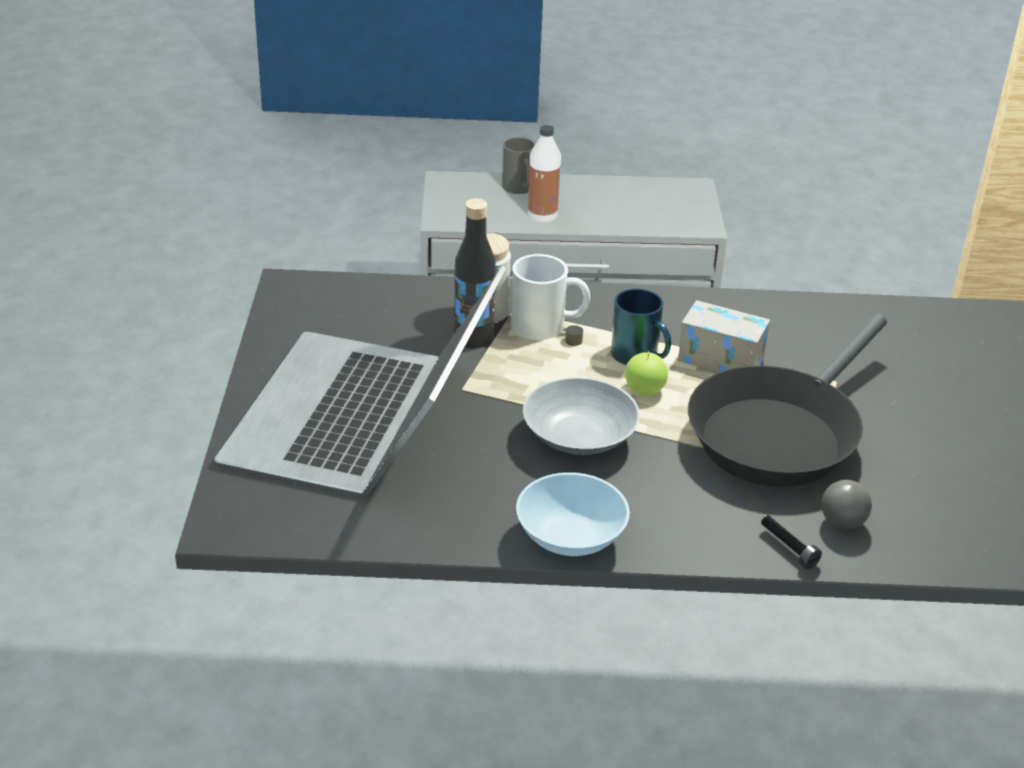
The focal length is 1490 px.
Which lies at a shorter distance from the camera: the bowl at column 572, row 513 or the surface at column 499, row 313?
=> The bowl at column 572, row 513
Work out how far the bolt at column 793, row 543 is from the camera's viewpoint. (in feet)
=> 6.2 feet
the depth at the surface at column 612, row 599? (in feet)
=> 9.9 feet
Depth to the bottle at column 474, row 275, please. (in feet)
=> 7.1 feet
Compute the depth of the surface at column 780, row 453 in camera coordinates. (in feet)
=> 6.7 feet
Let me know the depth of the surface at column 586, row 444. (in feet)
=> 6.7 feet
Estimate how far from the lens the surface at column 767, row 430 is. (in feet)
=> 6.9 feet
